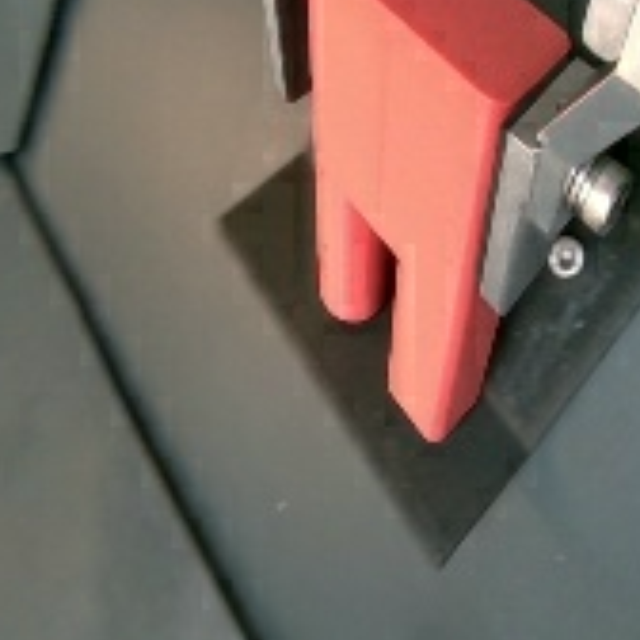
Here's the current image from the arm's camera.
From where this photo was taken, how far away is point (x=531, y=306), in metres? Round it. 0.18
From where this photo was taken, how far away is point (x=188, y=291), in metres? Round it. 0.29
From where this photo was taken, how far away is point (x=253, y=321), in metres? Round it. 0.27
